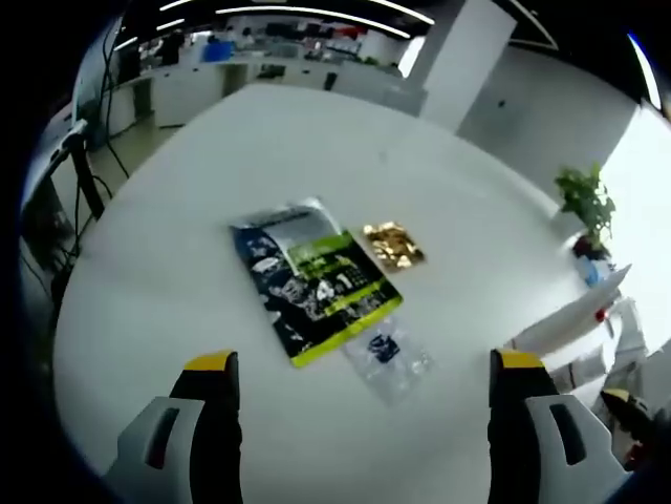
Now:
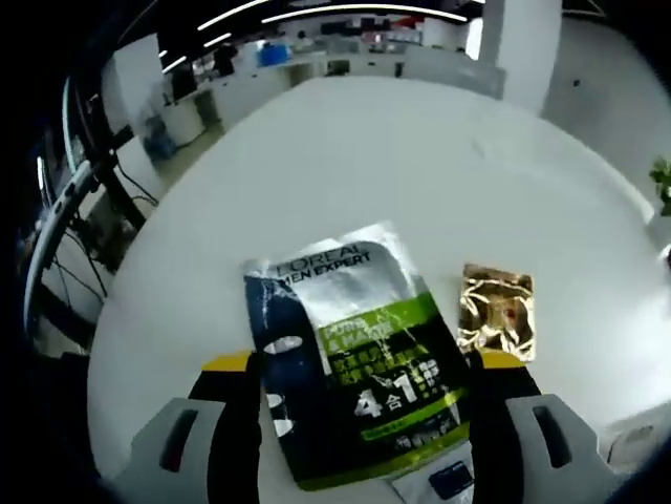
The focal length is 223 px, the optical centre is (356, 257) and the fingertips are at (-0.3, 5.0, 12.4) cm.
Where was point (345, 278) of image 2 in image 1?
[297, 225]
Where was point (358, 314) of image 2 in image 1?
[308, 243]
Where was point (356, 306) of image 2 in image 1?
[307, 239]
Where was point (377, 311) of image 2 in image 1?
[320, 241]
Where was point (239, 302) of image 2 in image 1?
[226, 242]
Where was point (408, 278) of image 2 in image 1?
[335, 226]
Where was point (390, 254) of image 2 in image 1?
[323, 213]
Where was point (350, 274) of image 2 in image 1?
[300, 223]
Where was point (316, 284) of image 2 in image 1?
[279, 228]
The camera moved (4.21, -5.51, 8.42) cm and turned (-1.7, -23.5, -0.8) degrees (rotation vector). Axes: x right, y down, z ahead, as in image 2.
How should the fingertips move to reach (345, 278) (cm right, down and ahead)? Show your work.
In image 1: (297, 225)
Lens distortion: small
With the camera's turn undone = (297, 225) rotated by (1.7, 23.5, 0.8) degrees = (390, 219)
Shift in y = 219 - 278 = -59 px
Pixels from centre = 219 - 257 = -38 px
Depth = (focal length * move down - pixels from centre * move ahead) / shift = (223 * (-5.51) - (-38) * 8.42) / (-59) = (-1228.73 - (-319.96)) / (-59) = -908.77 / (-59) = 15.4 cm
Right of the camera = (x - centre x) * depth / focal length = (345 - 356) * 15.4 / 223 = -0.8 cm
Down from the camera = (y - centre y) * depth / focal length = (278 - 257) * 15.4 / 223 = 1.5 cm
From the fingertips = (right, down, depth) - fingertips = (-0.8, 1.5, 15.4) - (-0.3, 5.0, 12.4) = (-0.5, -3.5, 3.0) cm
Between the fingers? no
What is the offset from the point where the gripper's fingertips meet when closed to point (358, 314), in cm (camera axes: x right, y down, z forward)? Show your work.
In image 1: (308, 243)
Lens distortion: small
With the camera's turn undone = (308, 243) rotated by (1.7, 23.5, 0.8) degrees = (401, 236)
Shift in y = 236 - 314 = -78 px
Pixels from centre = 236 - 257 = -21 px
Depth = (focal length * move down - pixels from centre * move ahead) / shift = (223 * (-5.51) - (-21) * 8.42) / (-78) = (-1228.73 - (-176.82)) / (-78) = -1051.91 / (-78) = 13.5 cm
Right of the camera = (x - centre x) * depth / focal length = (358 - 356) * 13.5 / 223 = 0.1 cm
Down from the camera = (y - centre y) * depth / focal length = (314 - 257) * 13.5 / 223 = 3.5 cm
From the fingertips = (right, down, depth) - fingertips = (0.1, 3.5, 13.5) - (-0.3, 5.0, 12.4) = (0.4, -1.5, 1.1) cm
Between the fingers? maybe
